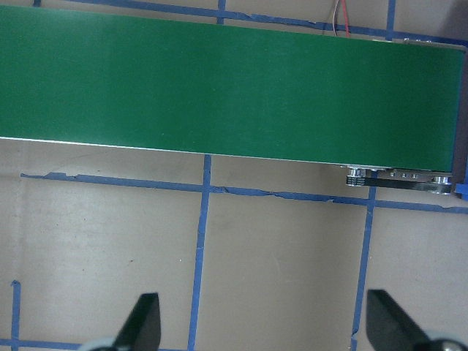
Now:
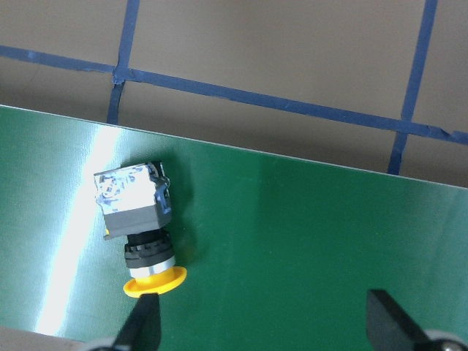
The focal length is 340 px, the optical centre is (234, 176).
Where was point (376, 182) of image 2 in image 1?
[184, 28]
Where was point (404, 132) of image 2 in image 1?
[222, 18]
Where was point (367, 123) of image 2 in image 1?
[198, 13]
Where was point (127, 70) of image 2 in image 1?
out of view
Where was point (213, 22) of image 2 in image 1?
out of view
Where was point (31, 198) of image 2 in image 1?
out of view
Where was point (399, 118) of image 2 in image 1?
[218, 9]
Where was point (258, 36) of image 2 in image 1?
out of view
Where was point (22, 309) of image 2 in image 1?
out of view
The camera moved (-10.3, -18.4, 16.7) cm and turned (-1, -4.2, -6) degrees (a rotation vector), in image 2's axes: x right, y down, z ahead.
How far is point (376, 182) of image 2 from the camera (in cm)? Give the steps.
In image 1: (184, 28)
Lens distortion: small
Corrected for the turn = (184, 28) rotated by (1, 4.2, 6) degrees = (225, 19)
Disparity in y = 19 − 182 = -163 px
Pixels from centre = 19 − 176 = -157 px
Depth = (focal length × move down − pixels from centre × move ahead) / disparity = (340 × (-18.4) − (-157) × 16.7) / (-163) = (-6256 − (-2621.9)) / (-163) = -3634.1 / (-163) = 22.3 cm
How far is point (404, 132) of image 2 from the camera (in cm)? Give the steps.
In image 1: (222, 18)
Lens distortion: small
Corrected for the turn = (222, 18) rotated by (1, 4.2, 6) degrees = (264, 11)
Disparity in x = 264 − 404 = -140 px
Pixels from centre = 264 − 234 = 30 px
Depth = (focal length × move right − pixels from centre × move ahead) / disparity = (340 × (-10.3) − 30 × 16.7) / (-140) = (-3502 − 501) / (-140) = -4003 / (-140) = 28.6 cm
